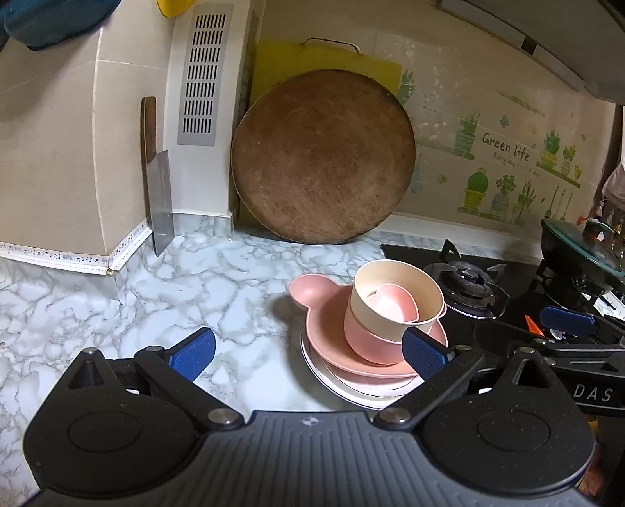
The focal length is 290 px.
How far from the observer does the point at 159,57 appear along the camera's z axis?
385mm

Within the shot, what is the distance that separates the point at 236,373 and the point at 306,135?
0.432 metres

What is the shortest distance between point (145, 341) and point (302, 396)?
0.727ft

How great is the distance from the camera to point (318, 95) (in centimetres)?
48.3

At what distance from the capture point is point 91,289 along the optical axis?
377 millimetres

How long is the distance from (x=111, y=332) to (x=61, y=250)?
0.581 feet

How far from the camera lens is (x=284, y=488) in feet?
0.130

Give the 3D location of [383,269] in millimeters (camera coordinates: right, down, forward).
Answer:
(98, 13, 379)

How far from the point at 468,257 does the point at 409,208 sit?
0.721 feet

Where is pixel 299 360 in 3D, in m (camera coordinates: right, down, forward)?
(-0.014, 0.132, 0.370)

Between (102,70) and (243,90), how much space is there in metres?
0.320

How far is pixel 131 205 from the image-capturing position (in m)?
0.428

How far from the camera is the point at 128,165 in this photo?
392mm

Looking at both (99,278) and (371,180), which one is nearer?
(99,278)

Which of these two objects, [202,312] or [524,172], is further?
[524,172]

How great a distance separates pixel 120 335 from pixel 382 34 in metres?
0.812

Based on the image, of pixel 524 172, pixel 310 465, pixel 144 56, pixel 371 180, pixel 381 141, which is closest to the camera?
pixel 310 465

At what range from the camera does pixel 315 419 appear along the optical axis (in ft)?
0.197

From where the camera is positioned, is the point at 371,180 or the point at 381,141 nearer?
the point at 381,141

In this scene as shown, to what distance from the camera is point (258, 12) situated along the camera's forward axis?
0.461 metres

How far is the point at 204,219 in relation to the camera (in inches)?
23.50

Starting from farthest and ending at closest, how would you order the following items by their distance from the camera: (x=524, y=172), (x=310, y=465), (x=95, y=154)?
(x=524, y=172), (x=95, y=154), (x=310, y=465)

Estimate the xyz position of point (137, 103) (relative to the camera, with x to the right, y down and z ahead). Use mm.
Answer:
(-281, -255, 366)
